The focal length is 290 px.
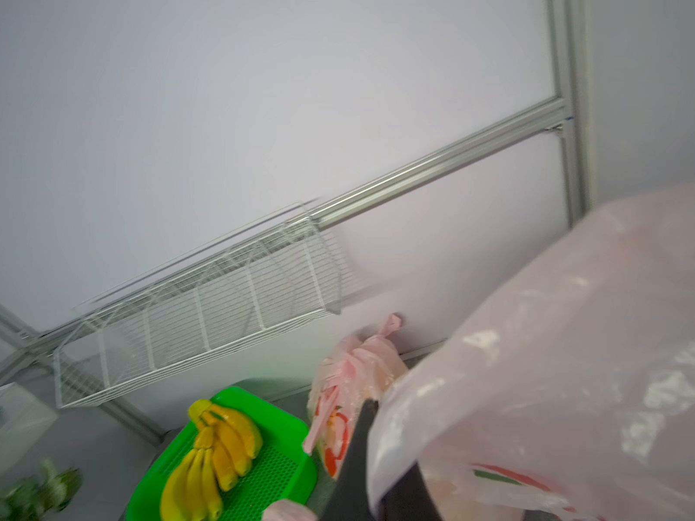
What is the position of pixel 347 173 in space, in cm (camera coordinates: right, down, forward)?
(0.3, -14.1, 50.1)

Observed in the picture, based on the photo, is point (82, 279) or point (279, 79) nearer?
point (279, 79)

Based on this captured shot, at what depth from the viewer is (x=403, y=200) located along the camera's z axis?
0.521m

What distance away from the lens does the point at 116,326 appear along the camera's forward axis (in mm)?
710

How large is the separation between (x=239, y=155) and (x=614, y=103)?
1.912 ft

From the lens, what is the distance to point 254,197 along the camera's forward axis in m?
0.540

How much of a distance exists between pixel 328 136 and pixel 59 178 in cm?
47.9

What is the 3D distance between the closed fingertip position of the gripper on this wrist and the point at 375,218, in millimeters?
465

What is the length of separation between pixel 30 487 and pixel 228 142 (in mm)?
597

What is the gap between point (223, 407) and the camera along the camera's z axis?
715 millimetres

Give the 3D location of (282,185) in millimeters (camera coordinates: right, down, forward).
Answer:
(-110, -124, 523)

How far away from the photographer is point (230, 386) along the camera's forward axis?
2.625 ft

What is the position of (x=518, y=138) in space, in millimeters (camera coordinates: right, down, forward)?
(267, -177, 427)

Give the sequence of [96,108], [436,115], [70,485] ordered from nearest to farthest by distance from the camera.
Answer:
1. [436,115]
2. [96,108]
3. [70,485]

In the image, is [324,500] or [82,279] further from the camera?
[82,279]

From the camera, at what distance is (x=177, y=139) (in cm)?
50.7

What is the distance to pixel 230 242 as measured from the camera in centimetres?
58.7

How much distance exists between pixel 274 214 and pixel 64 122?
343 mm

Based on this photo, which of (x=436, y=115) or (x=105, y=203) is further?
(x=105, y=203)

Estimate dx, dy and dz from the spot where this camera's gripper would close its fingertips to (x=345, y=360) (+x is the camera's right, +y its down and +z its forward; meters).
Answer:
(-0.010, 0.125, 0.457)

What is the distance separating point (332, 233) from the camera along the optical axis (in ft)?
1.847

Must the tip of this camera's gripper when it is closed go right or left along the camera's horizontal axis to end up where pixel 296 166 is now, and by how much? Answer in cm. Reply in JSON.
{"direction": "left", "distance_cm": 9.4}

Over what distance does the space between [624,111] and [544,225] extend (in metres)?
0.200

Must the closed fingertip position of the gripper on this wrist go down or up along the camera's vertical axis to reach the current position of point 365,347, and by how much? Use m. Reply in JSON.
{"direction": "down", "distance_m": 0.105}

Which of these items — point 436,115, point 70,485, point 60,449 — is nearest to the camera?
point 436,115

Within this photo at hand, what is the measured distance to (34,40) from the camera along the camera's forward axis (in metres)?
0.455

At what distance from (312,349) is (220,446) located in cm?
26.8
